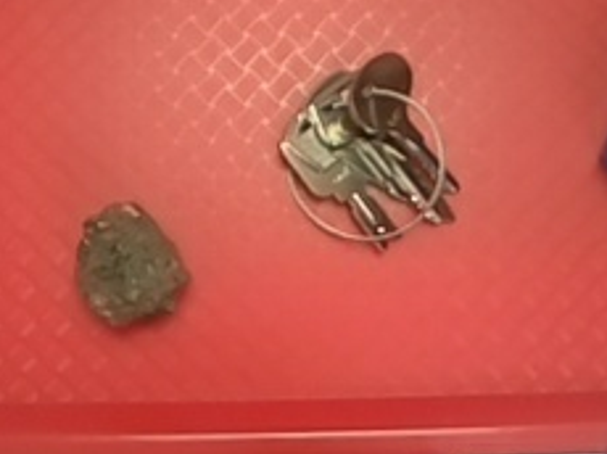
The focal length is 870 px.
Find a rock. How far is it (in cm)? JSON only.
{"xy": [130, 265], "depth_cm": 26.0}
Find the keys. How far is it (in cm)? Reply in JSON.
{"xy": [370, 146], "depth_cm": 28.1}
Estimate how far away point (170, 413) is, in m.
0.277
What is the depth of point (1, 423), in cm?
27.3
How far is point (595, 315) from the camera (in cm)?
28.7
